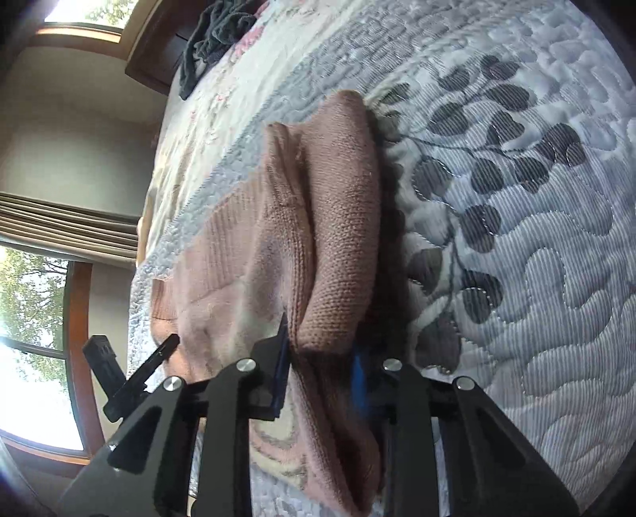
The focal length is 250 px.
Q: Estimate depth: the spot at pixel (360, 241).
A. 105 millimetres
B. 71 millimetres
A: A
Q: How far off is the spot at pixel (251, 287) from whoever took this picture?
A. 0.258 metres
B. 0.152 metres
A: B
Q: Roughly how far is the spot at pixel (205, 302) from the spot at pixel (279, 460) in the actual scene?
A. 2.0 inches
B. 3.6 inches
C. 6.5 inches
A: C
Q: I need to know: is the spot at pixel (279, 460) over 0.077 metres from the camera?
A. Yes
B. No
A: A
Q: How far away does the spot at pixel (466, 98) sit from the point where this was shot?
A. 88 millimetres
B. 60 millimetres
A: A
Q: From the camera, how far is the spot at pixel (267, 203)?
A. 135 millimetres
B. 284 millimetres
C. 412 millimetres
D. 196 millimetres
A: A
